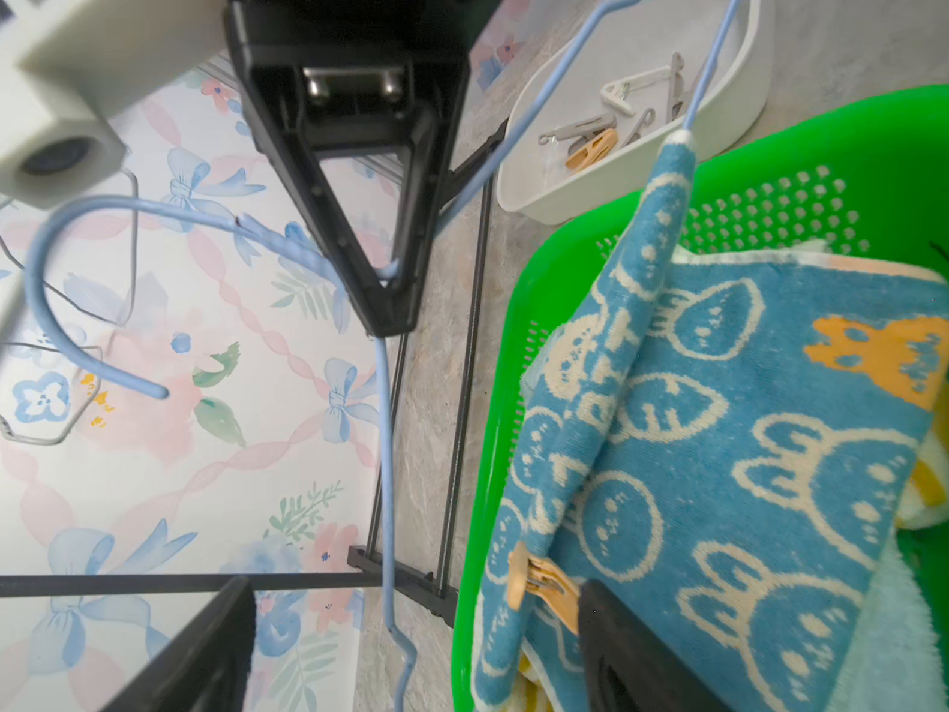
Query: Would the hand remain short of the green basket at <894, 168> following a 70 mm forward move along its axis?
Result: yes
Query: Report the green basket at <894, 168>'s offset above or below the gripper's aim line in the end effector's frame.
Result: up: 80 mm
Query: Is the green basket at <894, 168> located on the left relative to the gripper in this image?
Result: no
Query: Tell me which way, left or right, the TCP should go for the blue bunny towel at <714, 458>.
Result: right
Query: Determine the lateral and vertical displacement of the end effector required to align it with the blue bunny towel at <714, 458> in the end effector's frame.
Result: right: 133 mm, down: 31 mm
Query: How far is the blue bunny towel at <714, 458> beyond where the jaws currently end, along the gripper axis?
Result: 85 mm
